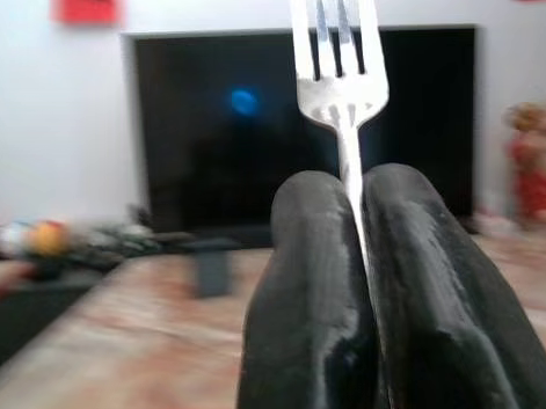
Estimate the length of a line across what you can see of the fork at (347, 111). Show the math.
Actual size ≈ 1.9 cm
Edge pixels: (306, 116), (382, 107)
Size in pixels = sqrt((382 - 306)^2 + (116 - 107)^2) = 77 px
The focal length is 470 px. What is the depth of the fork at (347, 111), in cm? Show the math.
Depth = focal length * actual size / size in pixels = 470 * 1.9 / 77 = 11.6 cm
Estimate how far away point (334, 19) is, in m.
0.128
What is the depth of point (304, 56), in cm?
12.3
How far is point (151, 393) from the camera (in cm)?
41.8
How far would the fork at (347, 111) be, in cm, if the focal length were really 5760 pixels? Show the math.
Depth = focal length * actual size / size in pixels = 5760 * 1.9 / 77 = 142.1 cm
